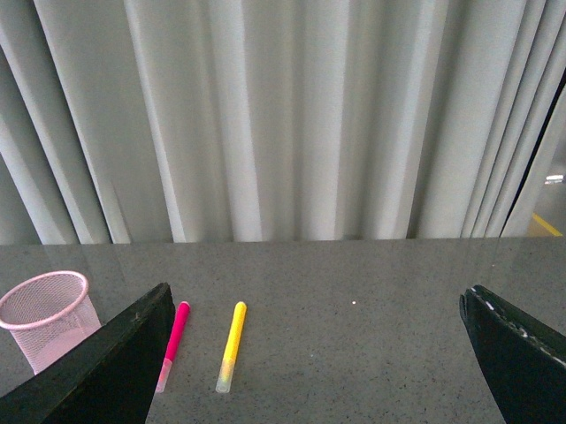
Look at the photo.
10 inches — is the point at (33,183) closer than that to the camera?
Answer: No
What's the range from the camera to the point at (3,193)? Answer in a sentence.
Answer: The z-distance from the camera to the point at (3,193) is 25.1 inches.
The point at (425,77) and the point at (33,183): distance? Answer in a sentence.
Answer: The straight-line distance between the point at (425,77) and the point at (33,183) is 25.7 inches.
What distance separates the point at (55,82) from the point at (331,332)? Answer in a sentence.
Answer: distance from the point at (55,82) to the point at (331,332) is roughly 21.4 inches
